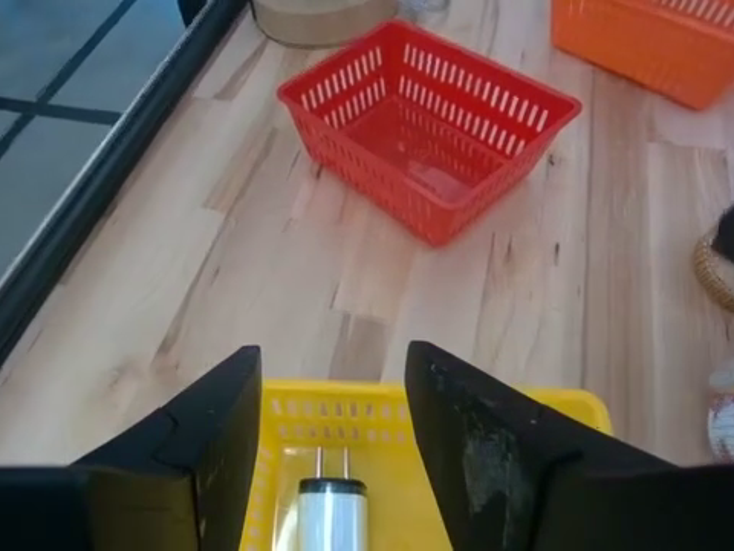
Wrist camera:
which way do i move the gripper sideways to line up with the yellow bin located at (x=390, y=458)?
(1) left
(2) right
(2) right
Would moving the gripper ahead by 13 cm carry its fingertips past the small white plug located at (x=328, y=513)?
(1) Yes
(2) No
(1) Yes
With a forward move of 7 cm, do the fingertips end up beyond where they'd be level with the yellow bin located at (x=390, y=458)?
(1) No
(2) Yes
(1) No
